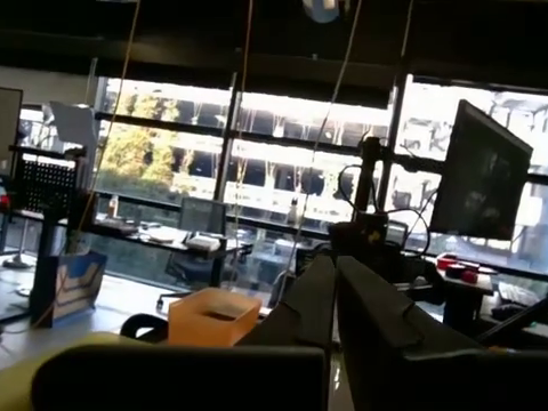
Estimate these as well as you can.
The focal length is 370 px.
From the viewpoint, the surface at column 317, row 231 is farther than the surface at column 16, row 324 by approximately 2.9 ft.
The range from the camera to the surface at column 86, row 109 is 11.9 ft.
From the viewpoint of this photo, the surface at column 196, row 115 is 11.8 ft away.
The vector from the surface at column 86, row 109 to the surface at column 317, row 231 has a length of 8.2 ft.
distance from the surface at column 196, row 115 to the surface at column 16, row 324 is roughly 7.2 ft
